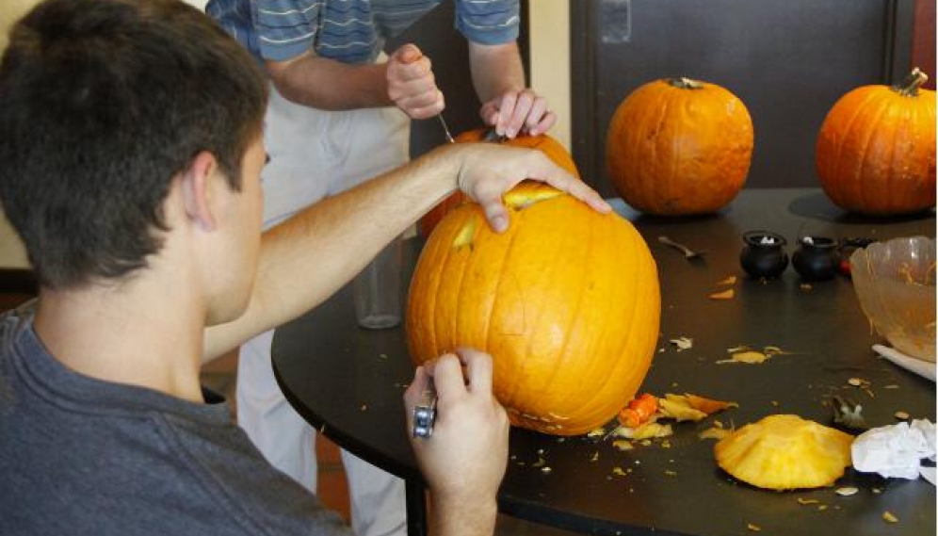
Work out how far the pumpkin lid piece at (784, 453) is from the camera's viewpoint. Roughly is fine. The camera is 6 ft from the pumpkin lid piece at (784, 453).
